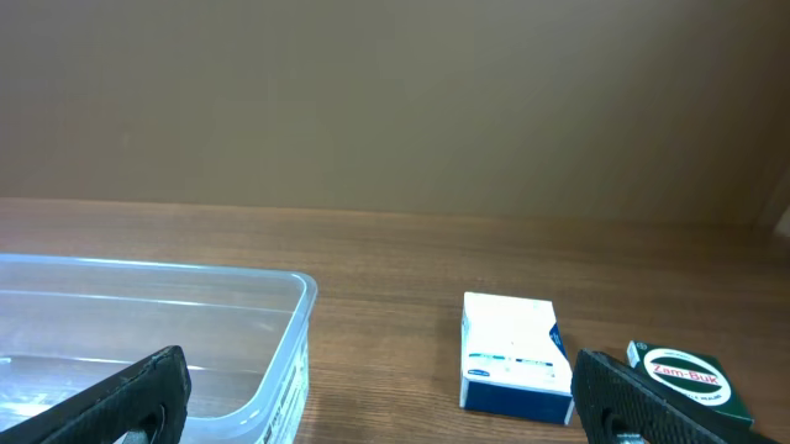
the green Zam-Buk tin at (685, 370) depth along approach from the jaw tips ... 162 mm
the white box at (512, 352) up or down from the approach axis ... Down
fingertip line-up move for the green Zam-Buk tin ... Right by 227 mm, down by 163 mm
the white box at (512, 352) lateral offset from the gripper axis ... Right by 91 mm
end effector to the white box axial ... 164 mm
